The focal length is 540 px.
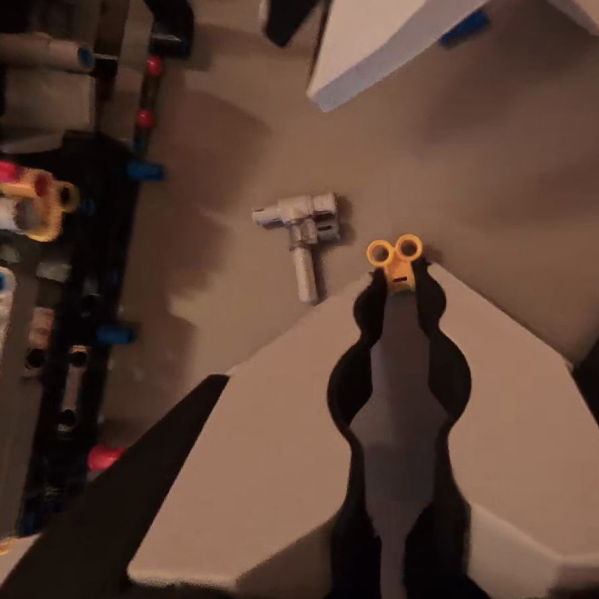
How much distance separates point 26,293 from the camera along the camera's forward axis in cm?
13.9

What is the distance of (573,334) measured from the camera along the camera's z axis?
0.141 meters

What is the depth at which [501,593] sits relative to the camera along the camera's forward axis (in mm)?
66

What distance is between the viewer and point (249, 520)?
72 mm

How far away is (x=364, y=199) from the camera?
0.529 feet

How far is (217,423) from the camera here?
88mm

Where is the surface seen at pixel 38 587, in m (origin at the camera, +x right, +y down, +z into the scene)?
(-0.029, 0.034, 0.069)

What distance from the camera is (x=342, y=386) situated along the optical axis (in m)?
0.095

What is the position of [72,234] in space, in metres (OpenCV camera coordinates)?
(-0.054, -0.016, 0.153)

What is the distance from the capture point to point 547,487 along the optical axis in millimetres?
68

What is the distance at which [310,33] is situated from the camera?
173 mm
